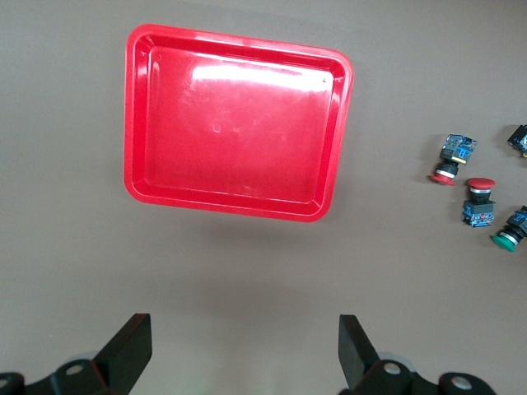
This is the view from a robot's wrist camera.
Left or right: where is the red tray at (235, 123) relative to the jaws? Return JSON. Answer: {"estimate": "left"}
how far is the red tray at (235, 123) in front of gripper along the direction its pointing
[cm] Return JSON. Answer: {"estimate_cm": 35.8}
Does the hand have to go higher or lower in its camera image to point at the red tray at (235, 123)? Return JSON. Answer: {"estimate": "up"}
